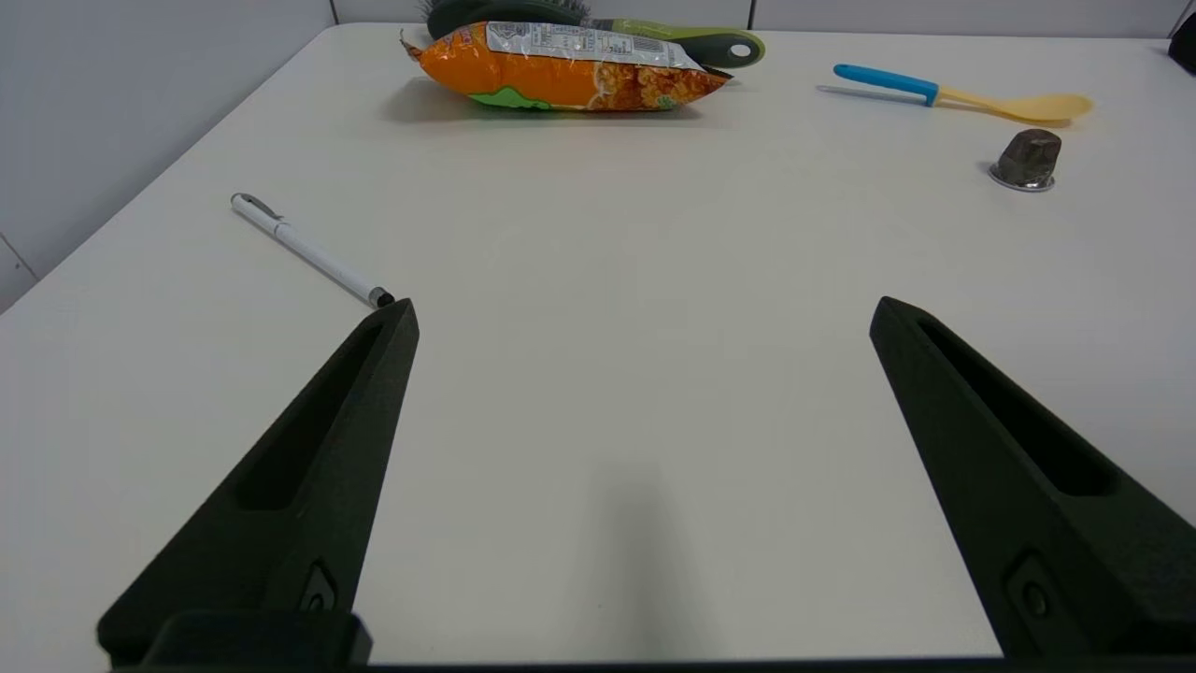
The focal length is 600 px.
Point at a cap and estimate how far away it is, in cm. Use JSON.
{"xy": [1025, 161], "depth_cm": 35.2}
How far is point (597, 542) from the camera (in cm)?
19.1
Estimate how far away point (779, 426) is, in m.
0.23
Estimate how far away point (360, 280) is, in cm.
27.9
